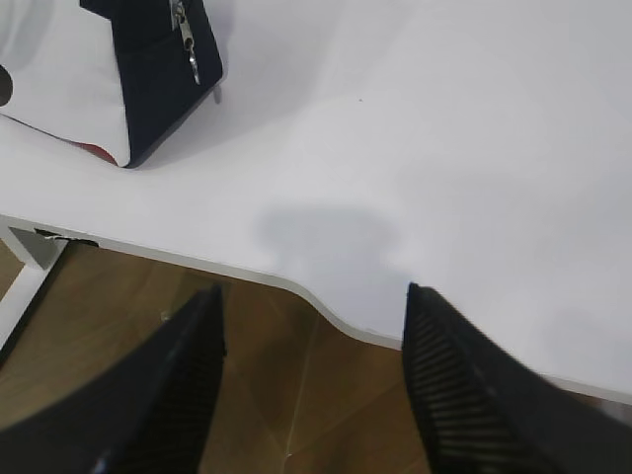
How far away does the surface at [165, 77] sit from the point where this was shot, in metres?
0.354
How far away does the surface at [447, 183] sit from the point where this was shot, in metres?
0.398
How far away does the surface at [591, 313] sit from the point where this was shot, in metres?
0.340
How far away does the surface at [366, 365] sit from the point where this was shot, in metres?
1.211
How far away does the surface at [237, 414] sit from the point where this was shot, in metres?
1.126
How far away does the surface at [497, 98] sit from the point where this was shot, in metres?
0.460
